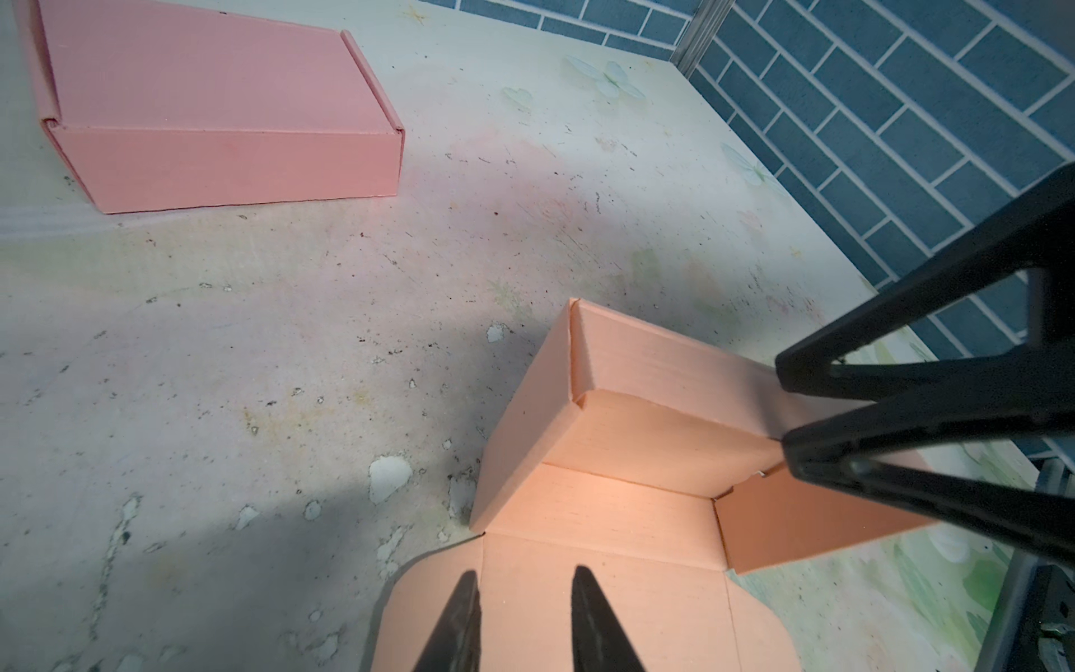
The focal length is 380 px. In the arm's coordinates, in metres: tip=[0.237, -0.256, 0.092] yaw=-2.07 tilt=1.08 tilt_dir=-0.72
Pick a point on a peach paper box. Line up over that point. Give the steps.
Peach paper box: pixel (636, 481)
Where the gripper would land: (444, 604)
Gap right in the picture ≈ 0.088 m
Gap up in the picture ≈ 0.050 m
Picture right, in the arm's axes = (cos(yaw), sin(yaw)) = (cos(-2.07), sin(-2.07)) = (-0.479, -0.878)
Picture up, in the arm's axes = (-sin(yaw), cos(yaw)) = (0.878, -0.479)
Move = gap right · picture right + gap up · picture up = 0.088 · (-0.479, -0.878) + 0.050 · (0.878, -0.479) = (0.002, -0.101) m
New position = tip + move = (0.237, -0.256) + (0.002, -0.101) = (0.239, -0.357) m
Distance to move = √(0.002² + (-0.101)²) = 0.101 m
Already lined up (within 0.02 m)? 0.101 ≥ 0.02, so no
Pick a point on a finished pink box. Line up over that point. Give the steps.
Finished pink box: pixel (196, 108)
Where the gripper would land: (444, 604)
Gap right in the picture ≈ -0.150 m
Gap up in the picture ≈ 0.192 m
Picture right, in the arm's axes = (cos(yaw), sin(yaw)) = (cos(-2.07), sin(-2.07)) = (-0.479, -0.878)
Picture up, in the arm's axes = (-sin(yaw), cos(yaw)) = (0.878, -0.479)
Move = gap right · picture right + gap up · picture up = -0.150 · (-0.479, -0.878) + 0.192 · (0.878, -0.479) = (0.240, 0.040) m
New position = tip + move = (0.237, -0.256) + (0.240, 0.040) = (0.477, -0.216) m
Distance to move = √(0.240² + 0.040²) = 0.243 m
Already lined up (within 0.02 m)? 0.243 ≥ 0.02, so no
